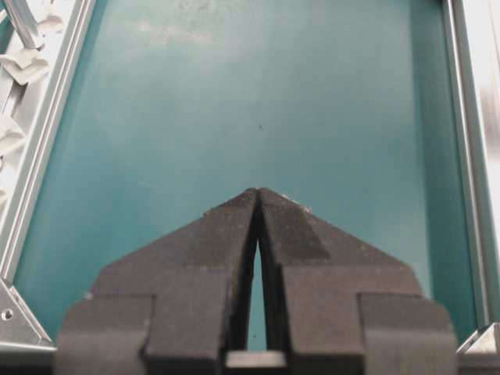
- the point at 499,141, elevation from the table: 2.2 centimetres.
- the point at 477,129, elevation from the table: 1.8 centimetres.
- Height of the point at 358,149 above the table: 0.0 centimetres.
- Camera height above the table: 25.4 centimetres.
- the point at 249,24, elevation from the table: 0.0 centimetres.
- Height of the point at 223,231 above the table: 17.1 centimetres.
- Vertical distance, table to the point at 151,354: 19.6 centimetres.
